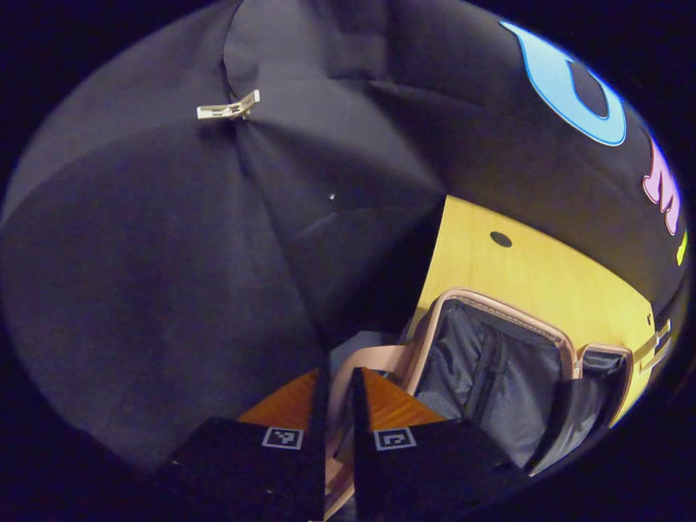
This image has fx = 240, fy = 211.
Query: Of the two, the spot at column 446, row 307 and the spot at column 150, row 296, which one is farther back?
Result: The spot at column 150, row 296.
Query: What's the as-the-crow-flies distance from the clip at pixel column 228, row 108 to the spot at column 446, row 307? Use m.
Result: 0.39 m.
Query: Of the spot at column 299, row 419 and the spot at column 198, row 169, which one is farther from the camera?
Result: The spot at column 198, row 169.
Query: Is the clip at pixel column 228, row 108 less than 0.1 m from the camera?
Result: No.
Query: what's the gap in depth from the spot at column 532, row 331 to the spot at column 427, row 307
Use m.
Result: 0.12 m.
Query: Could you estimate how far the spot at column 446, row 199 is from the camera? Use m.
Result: 0.56 m.
